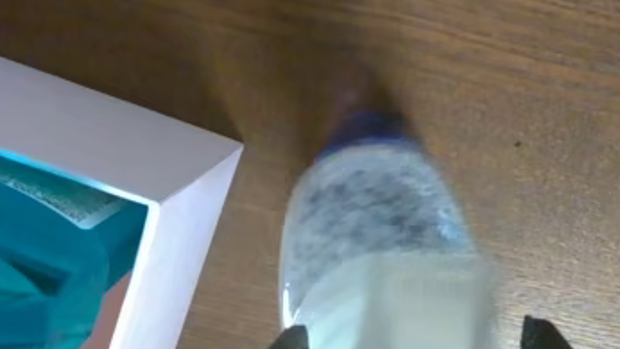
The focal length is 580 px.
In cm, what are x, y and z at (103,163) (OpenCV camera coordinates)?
(-5.0, -0.3, 15.0)

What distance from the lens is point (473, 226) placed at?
0.224 meters

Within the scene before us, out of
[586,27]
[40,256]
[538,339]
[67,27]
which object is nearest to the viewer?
[538,339]

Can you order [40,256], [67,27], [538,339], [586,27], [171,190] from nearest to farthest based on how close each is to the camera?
[538,339], [40,256], [171,190], [586,27], [67,27]

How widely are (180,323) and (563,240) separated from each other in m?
0.151

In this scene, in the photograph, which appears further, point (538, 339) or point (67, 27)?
point (67, 27)

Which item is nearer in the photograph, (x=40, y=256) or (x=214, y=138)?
(x=40, y=256)

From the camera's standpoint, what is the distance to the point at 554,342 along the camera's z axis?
0.081 meters

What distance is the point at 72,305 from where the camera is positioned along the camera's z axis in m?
0.122

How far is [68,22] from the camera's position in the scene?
0.223 meters

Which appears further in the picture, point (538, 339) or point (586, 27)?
point (586, 27)

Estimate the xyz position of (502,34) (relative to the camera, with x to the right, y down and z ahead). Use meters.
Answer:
(0.072, -0.052, 0.207)

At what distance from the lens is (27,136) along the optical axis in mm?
152

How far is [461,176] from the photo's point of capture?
220 millimetres

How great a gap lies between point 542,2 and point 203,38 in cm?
12.6

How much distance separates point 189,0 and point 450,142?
0.361ft

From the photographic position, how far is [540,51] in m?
0.207

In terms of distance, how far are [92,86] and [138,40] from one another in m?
0.025

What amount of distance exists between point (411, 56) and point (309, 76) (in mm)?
39

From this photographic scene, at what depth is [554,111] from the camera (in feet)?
0.693

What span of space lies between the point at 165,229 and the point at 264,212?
0.084 meters

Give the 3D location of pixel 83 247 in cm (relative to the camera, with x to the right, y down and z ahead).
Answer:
(-4.6, 1.5, 13.0)

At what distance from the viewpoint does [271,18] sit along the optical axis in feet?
0.707
